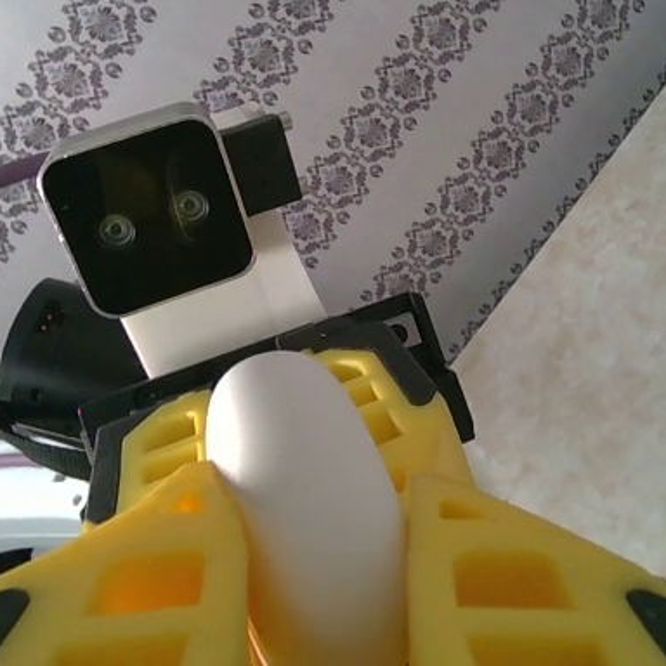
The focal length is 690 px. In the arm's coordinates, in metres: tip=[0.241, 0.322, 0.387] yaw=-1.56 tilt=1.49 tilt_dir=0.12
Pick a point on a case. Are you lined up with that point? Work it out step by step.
Case: pixel (302, 502)
Spot straight below the gripper: (332, 514)
Error right in the picture ~ 0.010 m (measured in the arm's xy plane; from this camera angle, the point appears left of the landing spot)
Error up in the picture ~ -0.009 m
Picture right, in the arm's axes = (cos(yaw), sin(yaw)) = (cos(-1.56), sin(-1.56)) = (0.011, -1.000)
Picture up, in the arm's axes = (-sin(yaw), cos(yaw)) = (1.000, 0.011)
Move = error right * picture right + error up * picture up = 0.010 * (0.011, -1.000) + (-0.009) * (1.000, 0.011) = (-0.009, -0.010) m
Goal = tip + move = (0.241, 0.322) + (-0.009, -0.010) = (0.232, 0.312) m
Distance to move = sqrt((-0.009)**2 + (-0.010)**2) = 0.013 m
Lined up (within 0.02 m)? 0.013 < 0.02, so yes
